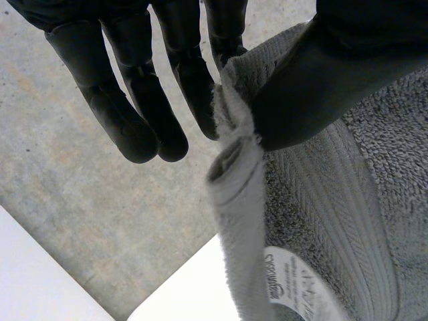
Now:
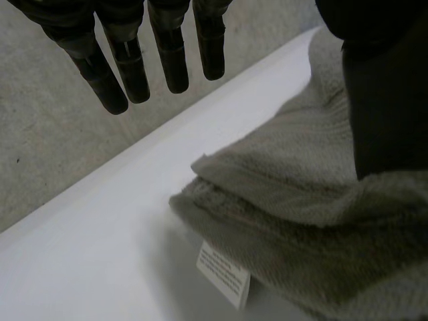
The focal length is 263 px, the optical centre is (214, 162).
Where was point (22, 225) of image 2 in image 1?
[212, 248]
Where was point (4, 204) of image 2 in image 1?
[194, 233]
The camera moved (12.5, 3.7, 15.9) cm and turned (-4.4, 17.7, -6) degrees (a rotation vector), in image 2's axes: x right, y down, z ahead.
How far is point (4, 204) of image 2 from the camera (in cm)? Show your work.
Match in image 1: (194, 233)
Lens distortion: small
Without the rotation = (194, 233) rotated by (4.4, -17.7, 6) degrees = (102, 209)
Shift in x = 102 - 4 = 98 px
Pixels from centre = 102 - 214 = -112 px
Depth = (focal length * move right - pixels from centre * move ahead) / shift = (263 * 12.5 - (-112) * 15.9) / 98 = (3287.5 - (-1780.8)) / 98 = 5068.3 / 98 = 51.7 cm
